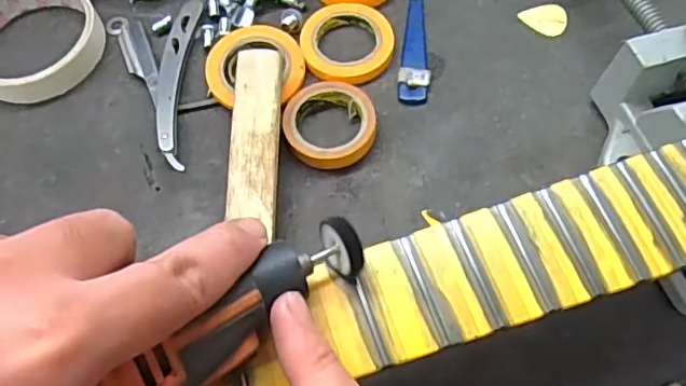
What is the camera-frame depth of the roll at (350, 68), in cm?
37.3
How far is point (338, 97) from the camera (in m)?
0.340
